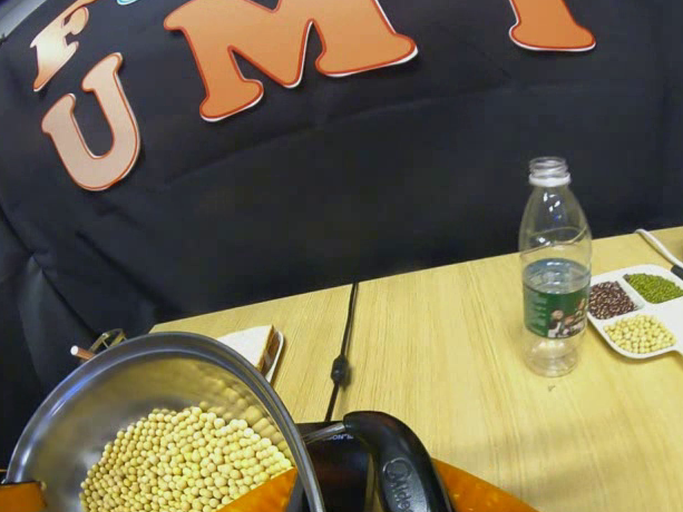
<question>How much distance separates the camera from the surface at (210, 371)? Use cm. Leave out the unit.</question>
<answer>18.6</answer>
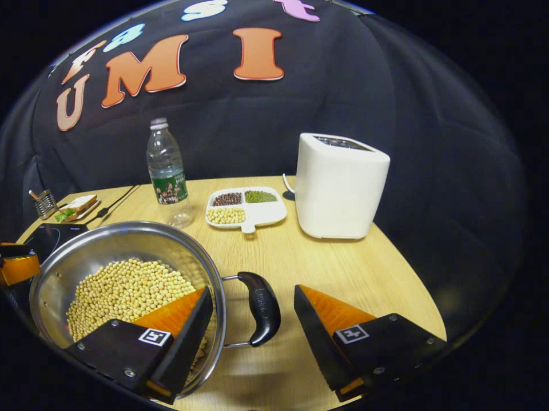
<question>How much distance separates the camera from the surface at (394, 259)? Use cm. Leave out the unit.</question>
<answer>23.2</answer>
